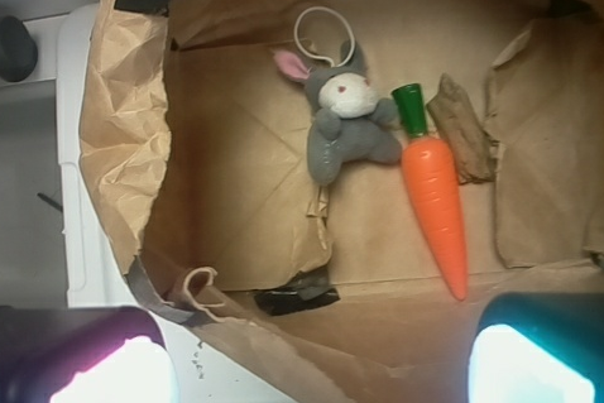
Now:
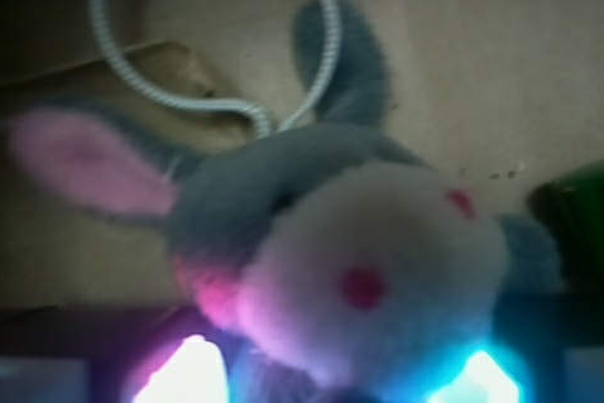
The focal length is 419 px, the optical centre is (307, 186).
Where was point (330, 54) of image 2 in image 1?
[351, 51]
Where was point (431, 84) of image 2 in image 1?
[378, 63]
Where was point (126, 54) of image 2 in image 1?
[299, 41]
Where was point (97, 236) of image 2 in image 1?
[280, 91]
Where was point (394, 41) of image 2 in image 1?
[370, 50]
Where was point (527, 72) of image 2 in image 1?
[406, 63]
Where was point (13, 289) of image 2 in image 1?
[252, 103]
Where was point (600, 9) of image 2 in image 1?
[432, 47]
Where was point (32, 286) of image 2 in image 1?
[258, 103]
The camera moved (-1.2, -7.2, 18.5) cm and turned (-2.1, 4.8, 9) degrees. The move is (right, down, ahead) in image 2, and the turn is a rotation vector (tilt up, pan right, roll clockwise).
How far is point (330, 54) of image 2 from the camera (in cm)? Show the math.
Match in image 1: (351, 51)
Lens distortion: small
With the camera's turn undone = (351, 51) rotated by (2.1, -4.8, -9) degrees = (293, 32)
Parallax in x = 293 - 330 = -37 px
Pixels from centre = 293 - 307 = -14 px
Depth = (focal length * move right - pixels from centre * move ahead) / parallax = (419 * (-1.2) - (-14) * 18.5) / (-37) = (-502.8 - (-259)) / (-37) = -243.8 / (-37) = 6.6 cm
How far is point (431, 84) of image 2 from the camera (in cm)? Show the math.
Match in image 1: (378, 63)
Lens distortion: small
With the camera's turn undone = (378, 63) rotated by (2.1, -4.8, -9) degrees = (322, 40)
Parallax in x = 322 - 431 = -109 px
Pixels from centre = 322 - 307 = 15 px
Depth = (focal length * move right - pixels from centre * move ahead) / parallax = (419 * (-1.2) - 15 * 18.5) / (-109) = (-502.8 - 277.5) / (-109) = -780.3 / (-109) = 7.2 cm
